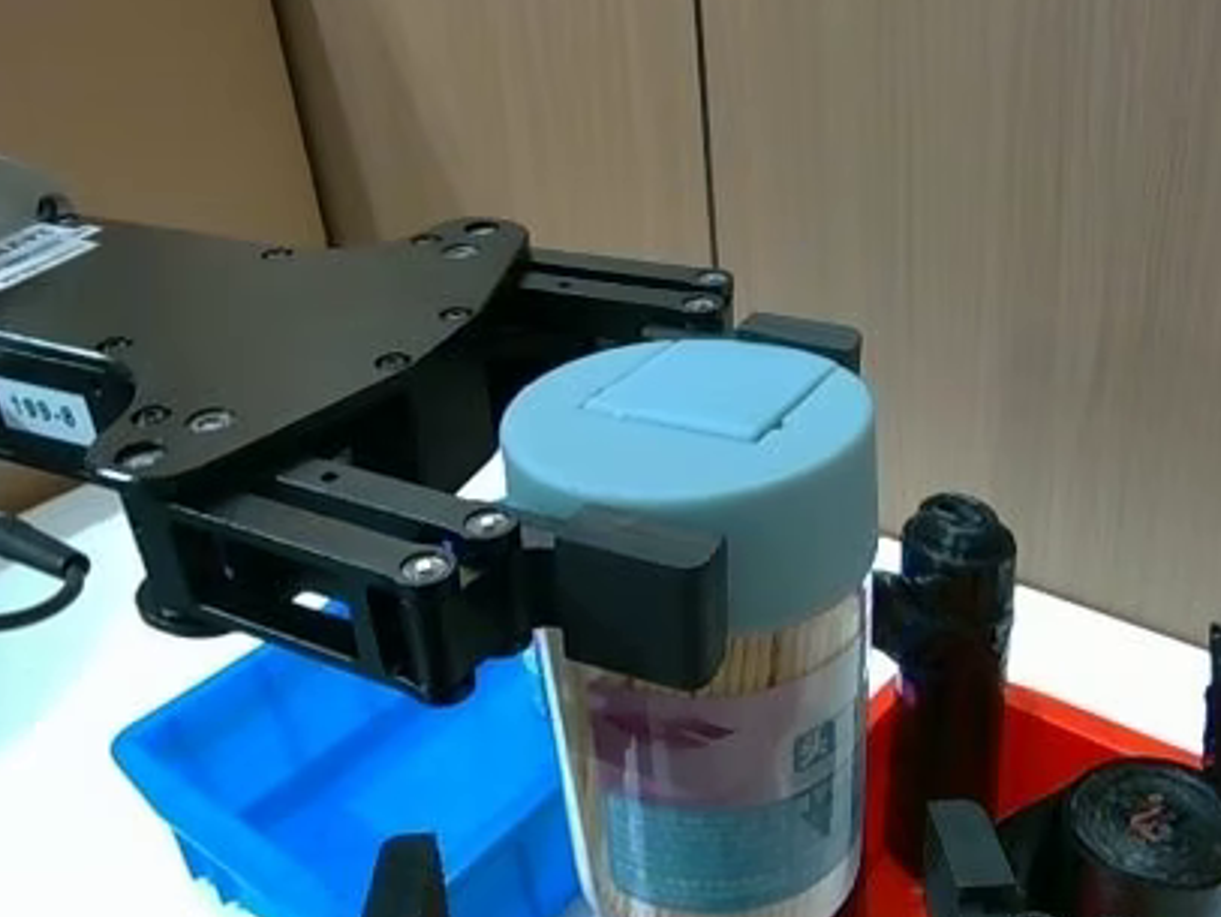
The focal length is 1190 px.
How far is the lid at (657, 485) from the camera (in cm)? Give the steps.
Real span ≈ 4.6 cm
Edge pixels: (509, 485), (873, 485)
Apparent span = 873 - 509 = 364 px
Distance = focal length × real span / apparent span = 1190 × 4.6 / 364 = 15.0 cm
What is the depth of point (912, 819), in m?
0.47
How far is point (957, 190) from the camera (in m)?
0.58
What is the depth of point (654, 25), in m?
0.66
